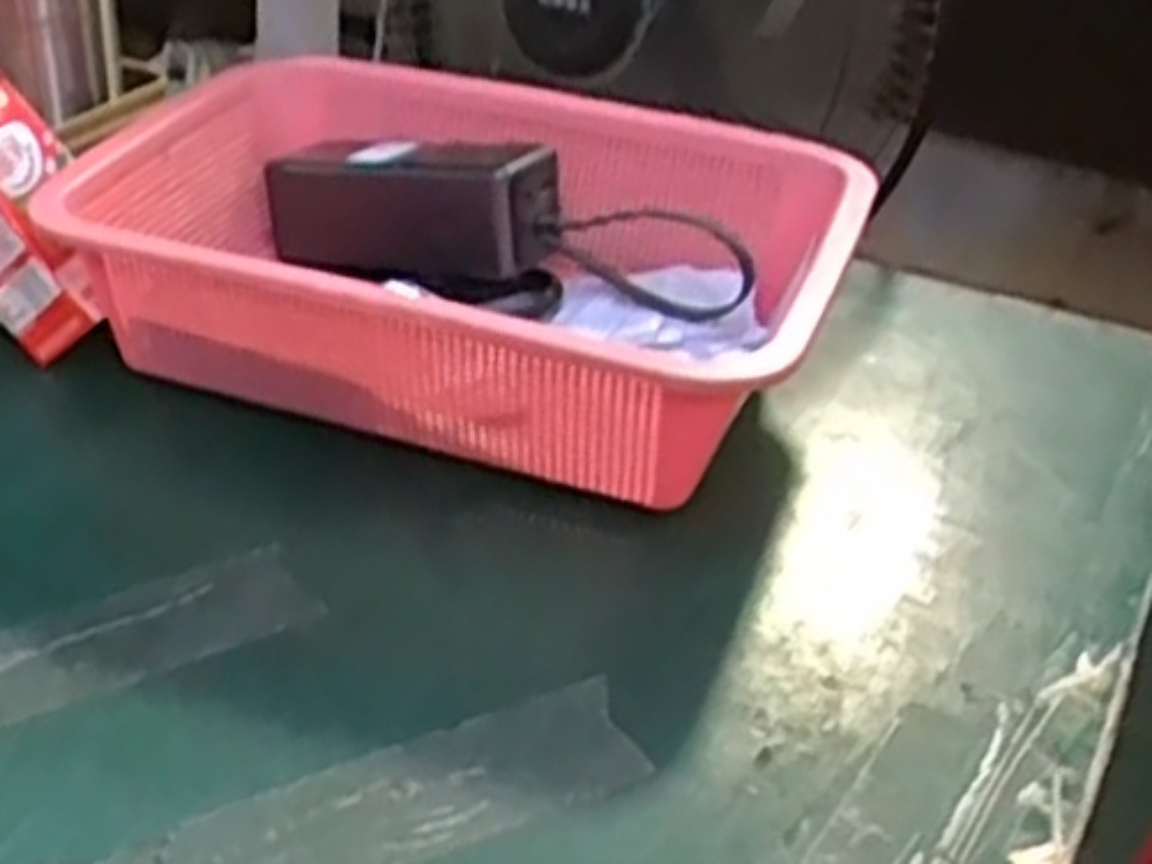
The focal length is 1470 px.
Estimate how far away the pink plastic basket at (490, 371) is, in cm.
61.5
